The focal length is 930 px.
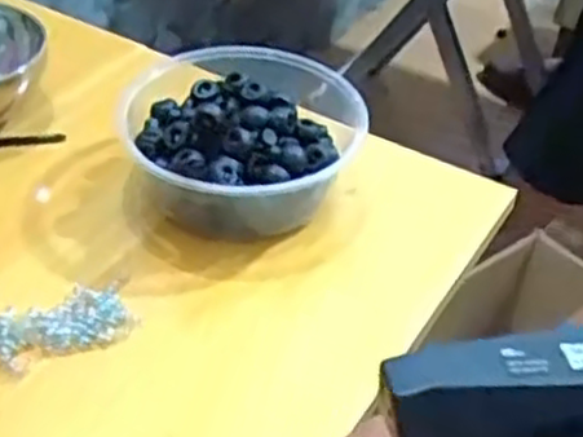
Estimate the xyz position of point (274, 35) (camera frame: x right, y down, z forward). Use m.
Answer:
(-0.027, -0.293, 1.479)

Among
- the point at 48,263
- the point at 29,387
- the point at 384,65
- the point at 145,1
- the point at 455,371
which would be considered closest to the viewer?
the point at 455,371

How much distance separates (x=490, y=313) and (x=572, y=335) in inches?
29.84

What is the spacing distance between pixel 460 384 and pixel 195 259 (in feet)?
0.909

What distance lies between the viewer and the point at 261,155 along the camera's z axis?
0.517m

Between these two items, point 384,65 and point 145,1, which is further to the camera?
point 384,65

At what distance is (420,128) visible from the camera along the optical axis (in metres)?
1.699

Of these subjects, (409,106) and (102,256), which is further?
(409,106)

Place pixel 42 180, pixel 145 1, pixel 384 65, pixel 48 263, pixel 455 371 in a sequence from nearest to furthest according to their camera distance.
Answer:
pixel 455 371 < pixel 48 263 < pixel 42 180 < pixel 145 1 < pixel 384 65

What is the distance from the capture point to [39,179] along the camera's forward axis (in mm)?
571

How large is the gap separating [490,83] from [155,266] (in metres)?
1.175

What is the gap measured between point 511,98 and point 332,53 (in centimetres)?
31.8

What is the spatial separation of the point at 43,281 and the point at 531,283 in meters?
0.626

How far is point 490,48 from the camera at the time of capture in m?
1.696

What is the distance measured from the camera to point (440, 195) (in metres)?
0.623

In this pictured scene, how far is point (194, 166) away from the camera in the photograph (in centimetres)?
48.8

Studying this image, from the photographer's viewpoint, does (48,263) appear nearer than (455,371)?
No

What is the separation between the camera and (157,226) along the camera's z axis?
53.3 centimetres

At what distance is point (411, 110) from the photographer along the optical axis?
5.462 ft

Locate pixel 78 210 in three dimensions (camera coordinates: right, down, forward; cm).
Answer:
(-12.4, -0.5, 53.8)

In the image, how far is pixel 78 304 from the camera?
48.4 cm

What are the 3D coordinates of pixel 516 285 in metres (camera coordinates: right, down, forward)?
(0.240, 0.071, 0.992)

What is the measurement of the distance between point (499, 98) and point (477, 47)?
18.8cm
